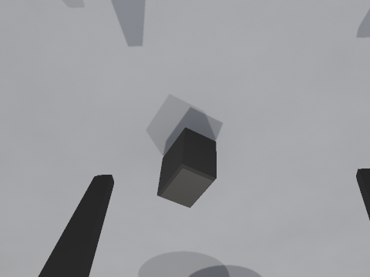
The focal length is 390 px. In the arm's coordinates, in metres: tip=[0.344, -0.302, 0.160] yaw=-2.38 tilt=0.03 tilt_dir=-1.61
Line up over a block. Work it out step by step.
Block: at (188, 168)
Where the gripper would land: (231, 88)
Gap right in the picture ~ -0.023 m
Gap up in the picture ~ -0.027 m
Picture right, in the arm's axes = (cos(yaw), sin(yaw)) = (cos(-2.38), sin(-2.38)) = (-0.724, -0.690)
Picture up, in the arm's axes = (-sin(yaw), cos(yaw)) = (0.690, -0.724)
Move = gap right * picture right + gap up * picture up = -0.023 * (-0.724, -0.690) + (-0.027) * (0.690, -0.724) = (-0.002, 0.035) m
New position = tip + move = (0.344, -0.302) + (-0.002, 0.035) = (0.342, -0.267) m
Distance to move = sqrt((-0.002)**2 + 0.035**2) = 0.035 m
Lined up to begin with (within 0.02 m)? 0.035 >= 0.02, so no
